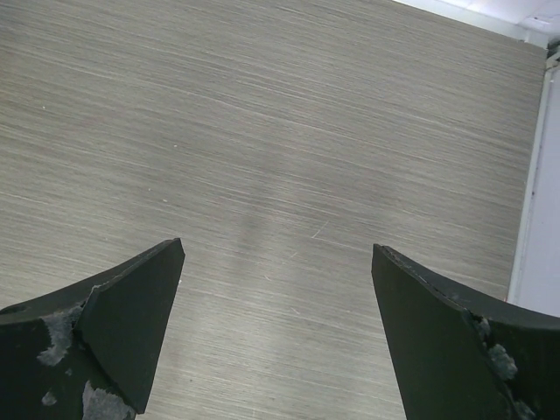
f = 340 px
Is point (381, 171) more distant from the camera than 20 cm? (Y/N) Y.
How much farther than point (15, 287) is point (493, 83) from the camera? Reply in plain English. Just about 8.0 cm.
Please determine how far apart point (15, 287) and point (381, 171) are. Reply in plain English. Just about 42.6 cm.
How far into the scene is point (211, 50), counting from the camera? Reply in plain English. It's about 41.2 cm away.
What depth does the camera see point (199, 161) at? Reply in plain English. Depth: 39.3 cm.
